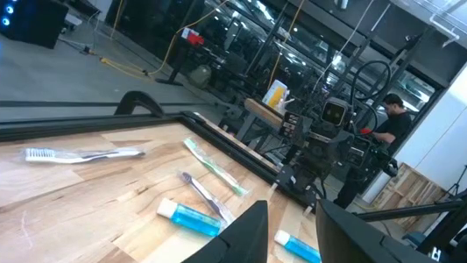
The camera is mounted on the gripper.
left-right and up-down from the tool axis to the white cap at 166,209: 15.2 centimetres left and 14.1 centimetres down
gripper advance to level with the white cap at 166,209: 24.7 centimetres
